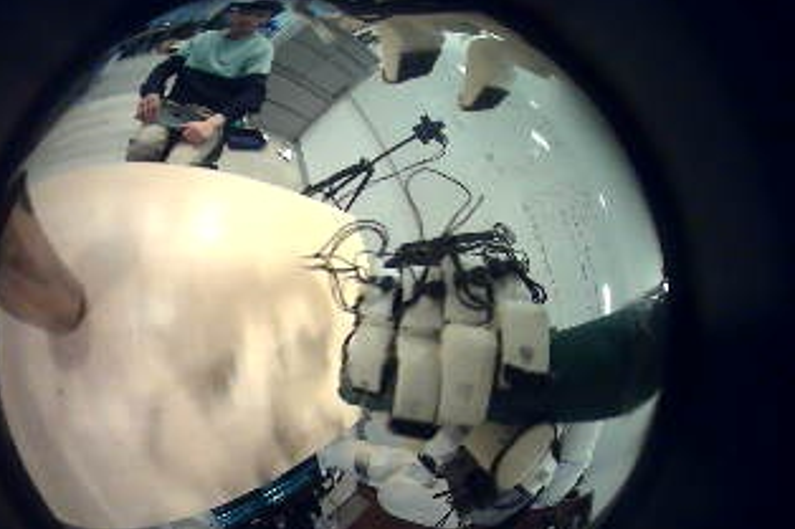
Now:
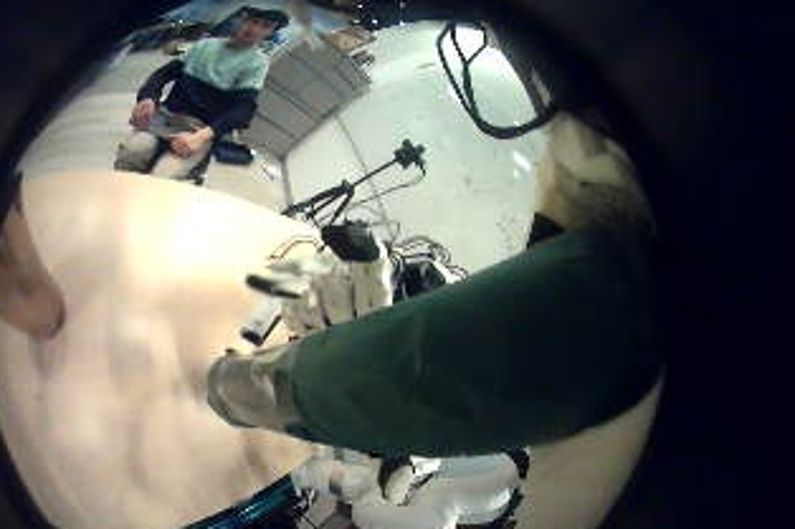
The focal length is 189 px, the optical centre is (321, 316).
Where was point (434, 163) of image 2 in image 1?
[454, 140]
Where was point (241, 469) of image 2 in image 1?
[270, 449]
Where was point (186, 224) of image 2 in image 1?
[207, 209]
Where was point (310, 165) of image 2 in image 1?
[325, 145]
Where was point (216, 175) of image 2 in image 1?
[231, 161]
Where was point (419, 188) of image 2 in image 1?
[440, 164]
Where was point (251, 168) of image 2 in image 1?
[265, 152]
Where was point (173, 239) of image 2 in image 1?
[195, 224]
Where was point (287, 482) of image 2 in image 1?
[313, 462]
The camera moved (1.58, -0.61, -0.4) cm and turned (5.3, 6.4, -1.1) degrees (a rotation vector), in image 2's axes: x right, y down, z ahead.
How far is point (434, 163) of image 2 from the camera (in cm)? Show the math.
Same point in image 1: (454, 140)
Lens distortion: too large to triangulate
Depth by eye: about 85.1 cm
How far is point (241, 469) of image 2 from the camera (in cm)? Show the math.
Same point in image 1: (270, 449)
Lens distortion: too large to triangulate
Depth by eye: about 31.6 cm
